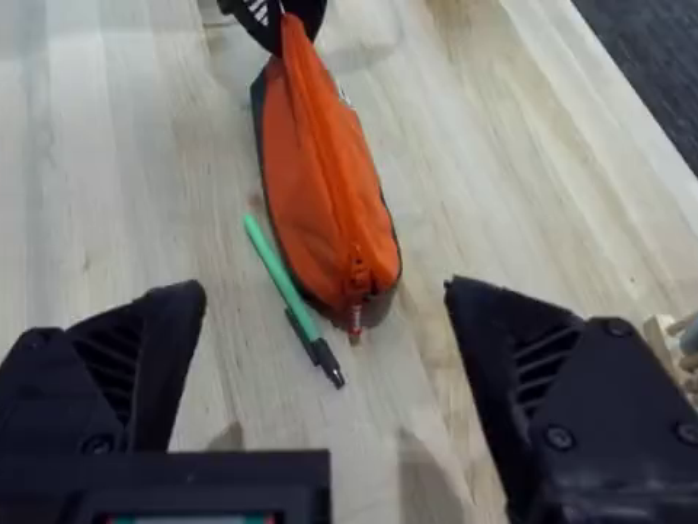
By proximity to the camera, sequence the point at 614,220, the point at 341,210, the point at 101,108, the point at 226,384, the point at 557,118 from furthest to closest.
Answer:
the point at 557,118 > the point at 614,220 > the point at 101,108 > the point at 226,384 > the point at 341,210

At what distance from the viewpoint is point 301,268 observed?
0.357 meters

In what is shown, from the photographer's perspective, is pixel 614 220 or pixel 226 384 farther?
pixel 614 220

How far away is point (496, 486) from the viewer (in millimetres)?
345

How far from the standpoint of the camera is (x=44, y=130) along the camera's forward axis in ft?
1.352

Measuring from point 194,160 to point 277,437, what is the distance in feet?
0.740

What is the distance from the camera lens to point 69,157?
404mm

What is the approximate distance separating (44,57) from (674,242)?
0.562 meters

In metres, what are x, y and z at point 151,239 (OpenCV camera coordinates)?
(-0.145, -0.017, 0.384)

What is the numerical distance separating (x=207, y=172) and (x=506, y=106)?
28.6 cm

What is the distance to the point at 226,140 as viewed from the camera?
0.437m

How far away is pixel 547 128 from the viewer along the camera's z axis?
502mm

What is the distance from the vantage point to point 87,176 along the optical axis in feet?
1.311

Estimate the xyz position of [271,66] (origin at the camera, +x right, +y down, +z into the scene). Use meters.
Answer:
(-0.062, -0.155, 0.417)

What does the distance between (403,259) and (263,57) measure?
0.774ft

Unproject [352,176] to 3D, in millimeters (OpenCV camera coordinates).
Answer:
(2, -54, 335)

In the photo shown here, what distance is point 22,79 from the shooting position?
432 mm

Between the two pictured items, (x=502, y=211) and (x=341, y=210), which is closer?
(x=341, y=210)

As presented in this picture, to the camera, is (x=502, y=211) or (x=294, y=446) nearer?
(x=294, y=446)

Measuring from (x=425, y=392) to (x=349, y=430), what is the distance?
0.059 meters

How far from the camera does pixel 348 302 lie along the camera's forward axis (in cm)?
34.4

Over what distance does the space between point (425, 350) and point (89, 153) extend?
0.299m

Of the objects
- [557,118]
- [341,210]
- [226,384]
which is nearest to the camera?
[341,210]
